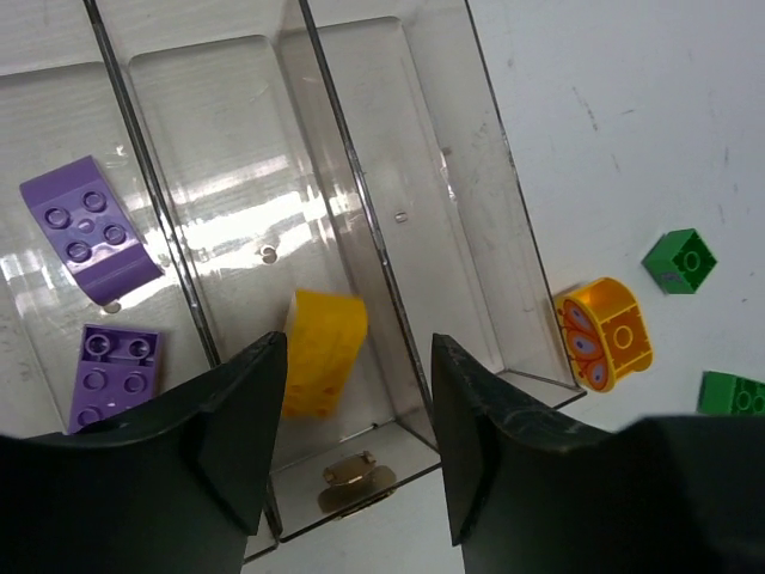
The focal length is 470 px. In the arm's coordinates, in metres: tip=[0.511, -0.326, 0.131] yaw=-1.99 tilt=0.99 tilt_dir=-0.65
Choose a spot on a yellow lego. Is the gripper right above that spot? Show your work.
Yellow lego: pixel (325, 353)
Where the gripper would land: (322, 338)
Error right in the picture ~ 0.003 m
Error up in the picture ~ -0.006 m
Picture right, in the arm's axes = (cos(yaw), sin(yaw)) = (cos(-1.99), sin(-1.99)) = (-0.407, -0.913)
Picture up, in the arm's axes = (-sin(yaw), cos(yaw)) = (0.913, -0.407)
Move = error right * picture right + error up * picture up = 0.003 * (-0.407, -0.913) + (-0.006) * (0.913, -0.407) = (-0.007, 0.000) m
New position = tip + move = (0.511, -0.326) + (-0.007, 0.000) = (0.504, -0.326) m
Length of the move = sqrt((-0.007)**2 + 0.000**2) = 0.007 m
Lined up (within 0.02 m)? 0.007 < 0.02, so yes
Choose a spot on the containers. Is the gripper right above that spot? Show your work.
Containers: pixel (442, 215)
Where the gripper would land: (322, 338)
Error right in the picture ~ 0.085 m
Error up in the picture ~ 0.070 m
Picture right, in the arm's axes = (cos(yaw), sin(yaw)) = (cos(-1.99), sin(-1.99)) = (-0.407, -0.913)
Picture up, in the arm's axes = (-sin(yaw), cos(yaw)) = (0.913, -0.407)
Move = error right * picture right + error up * picture up = 0.085 * (-0.407, -0.913) + 0.070 * (0.913, -0.407) = (0.029, -0.106) m
New position = tip + move = (0.511, -0.326) + (0.029, -0.106) = (0.540, -0.432) m
Length of the move = sqrt(0.029**2 + (-0.106)**2) = 0.110 m
Lined up (within 0.02 m)? 0.110 >= 0.02, so no
